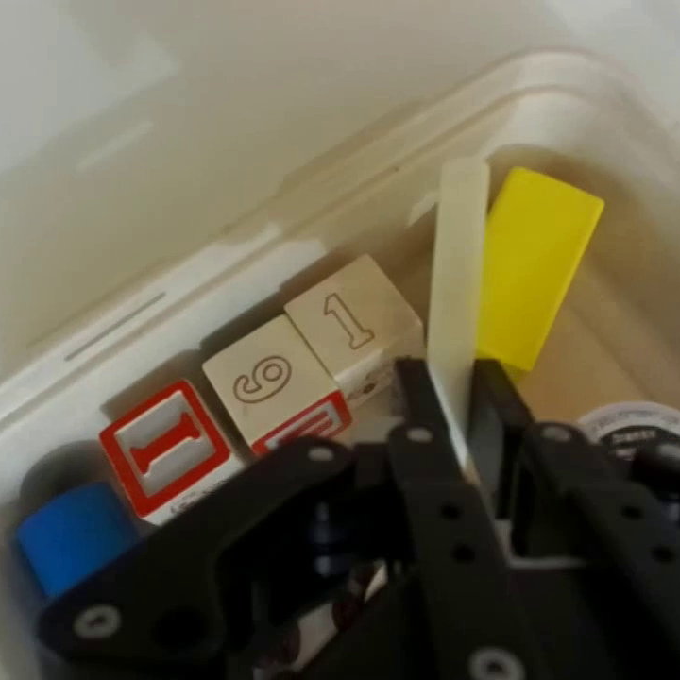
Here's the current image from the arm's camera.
Tapping the red-lettered block located at (171, 452) on its right side as the camera sees it: will that move the red-lettered block located at (171, 452) away from the yellow block located at (539, 265)?
[a] yes [b] no
[a] yes
If one person said the red-lettered block located at (171, 452) is left of the yellow block located at (539, 265) and another said the yellow block located at (539, 265) is left of the red-lettered block located at (171, 452), which claim would be right, the second claim or the first claim?
[a] the second claim [b] the first claim
[b] the first claim
Cropping slivers off the image's upper edge, which object is lost sooner, the yellow block located at (539, 265) or the red-lettered block located at (171, 452)?
[a] the yellow block [b] the red-lettered block
[a] the yellow block
In a top-to-bottom list of what's in the photo, would the red-lettered block located at (171, 452) be placed after the yellow block located at (539, 265)?
[a] no [b] yes
[b] yes
